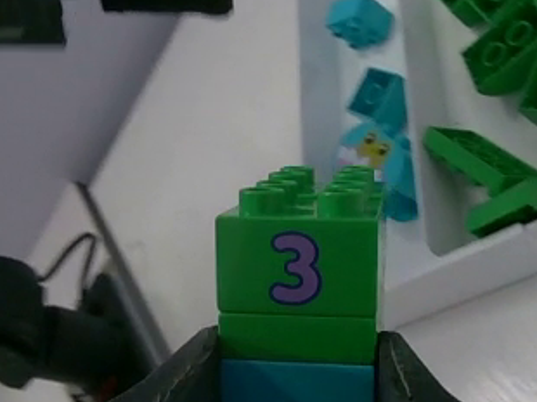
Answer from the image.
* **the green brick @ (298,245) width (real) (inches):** 1.3
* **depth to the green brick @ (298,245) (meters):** 0.133
